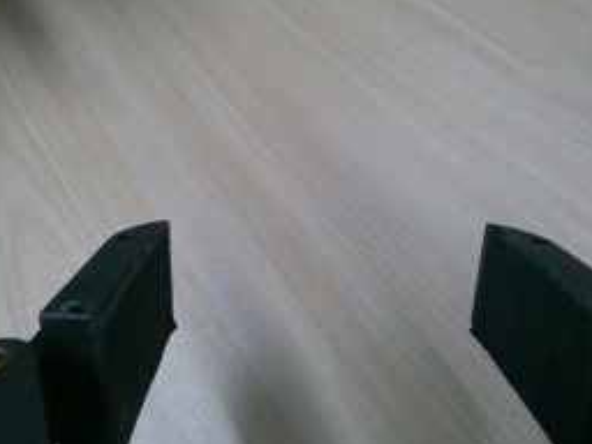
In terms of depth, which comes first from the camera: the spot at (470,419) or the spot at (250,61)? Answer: spot at (470,419)
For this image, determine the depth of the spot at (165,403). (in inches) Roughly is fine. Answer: 5
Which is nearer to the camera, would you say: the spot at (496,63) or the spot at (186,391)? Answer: spot at (186,391)
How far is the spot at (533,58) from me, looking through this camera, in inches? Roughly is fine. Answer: 6
